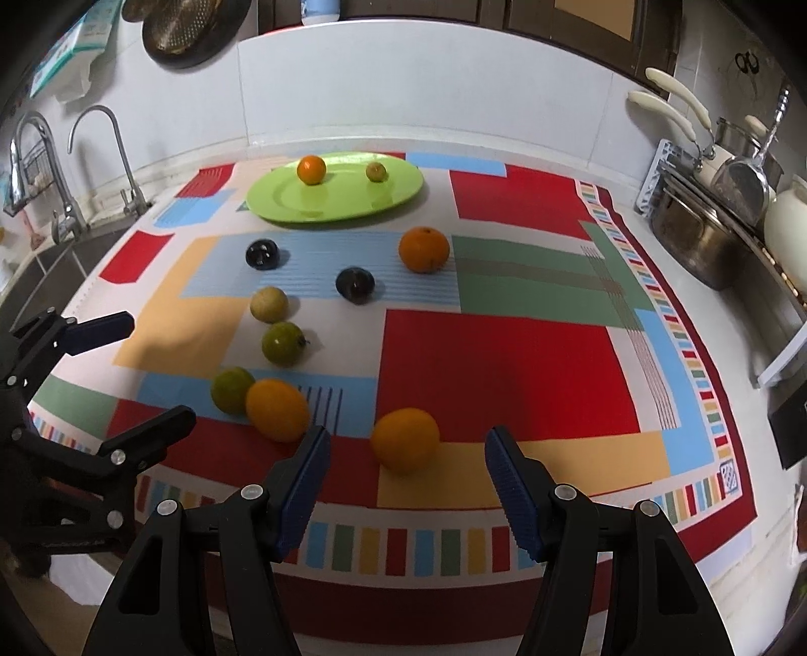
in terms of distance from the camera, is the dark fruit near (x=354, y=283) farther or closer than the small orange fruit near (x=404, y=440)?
farther

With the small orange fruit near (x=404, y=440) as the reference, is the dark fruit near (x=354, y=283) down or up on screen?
up

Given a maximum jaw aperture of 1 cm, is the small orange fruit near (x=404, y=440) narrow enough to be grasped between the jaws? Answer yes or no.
no

